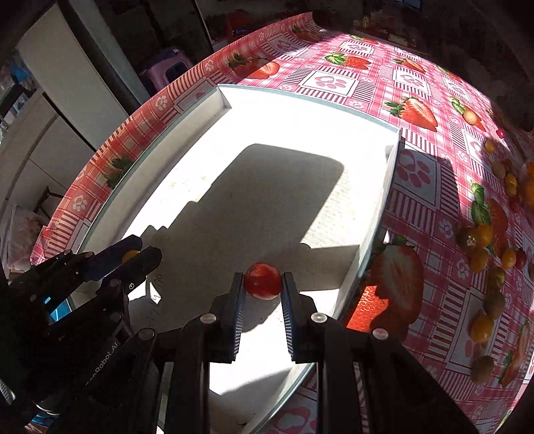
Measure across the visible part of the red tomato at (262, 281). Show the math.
Actual size ≈ 2.1 cm
Opposite edges: (262, 262), (262, 299)
Size in the image = 299 - 262 = 37 px
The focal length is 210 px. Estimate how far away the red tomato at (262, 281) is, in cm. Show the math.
Distance = focal length · actual size / size in the image = 210 · 2.1 / 37 = 11.9 cm
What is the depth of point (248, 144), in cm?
18.9
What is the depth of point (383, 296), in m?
0.120
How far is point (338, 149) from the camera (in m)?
0.170
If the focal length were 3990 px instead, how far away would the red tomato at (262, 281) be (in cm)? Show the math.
Distance = focal length · actual size / size in the image = 3990 · 2.1 / 37 = 226.5 cm
